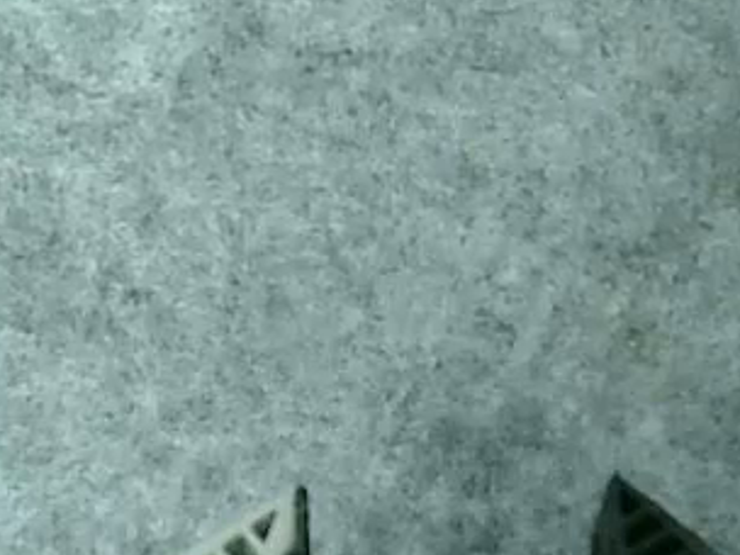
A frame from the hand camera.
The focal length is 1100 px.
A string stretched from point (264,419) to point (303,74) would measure 0.05 meters.
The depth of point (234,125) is 0.17 meters.
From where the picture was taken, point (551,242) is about 0.16 meters away.
